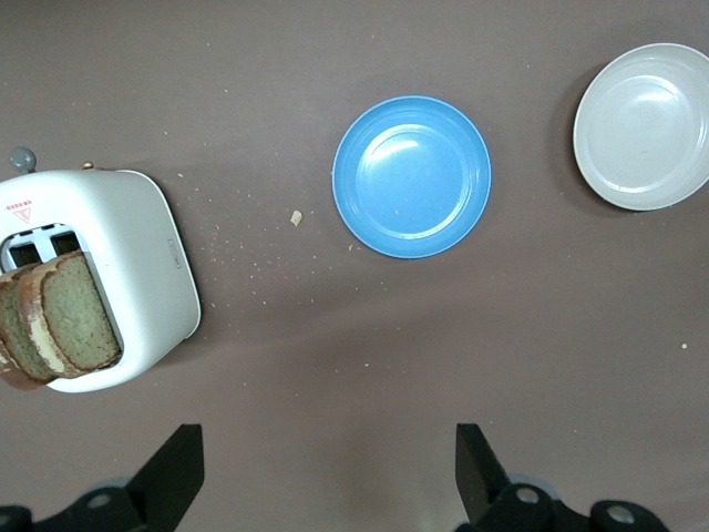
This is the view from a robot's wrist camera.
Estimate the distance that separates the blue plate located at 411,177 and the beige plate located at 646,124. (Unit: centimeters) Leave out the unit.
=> 30.3
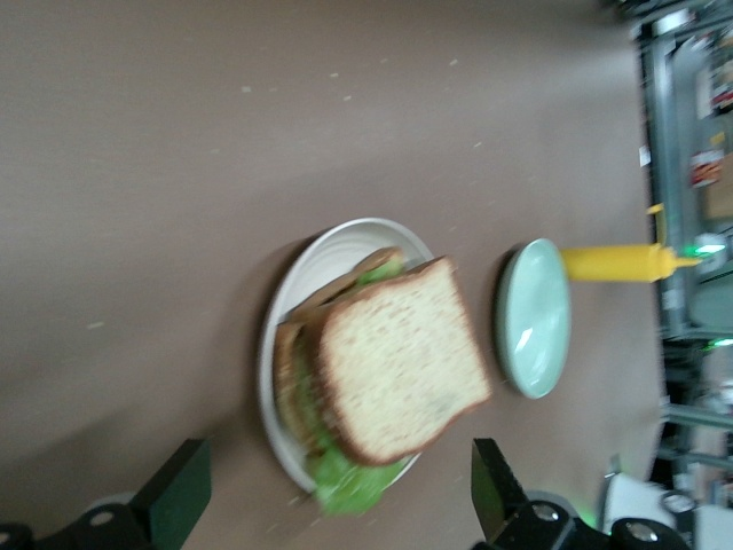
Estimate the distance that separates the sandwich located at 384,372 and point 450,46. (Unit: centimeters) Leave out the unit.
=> 37.7
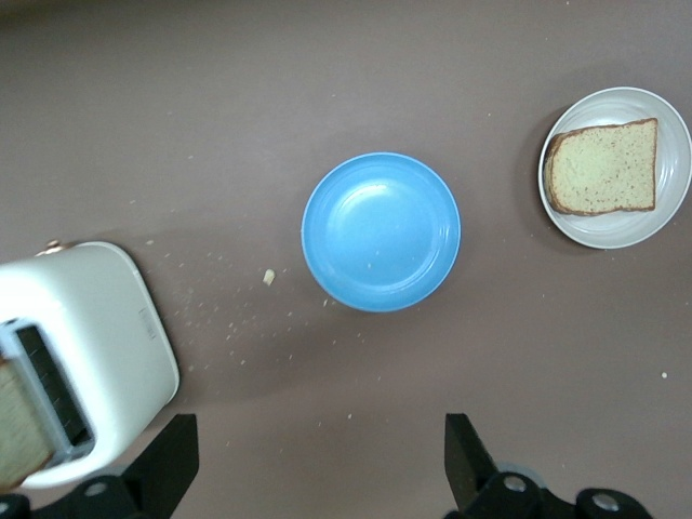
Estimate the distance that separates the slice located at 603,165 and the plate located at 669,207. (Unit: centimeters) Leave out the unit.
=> 10.7
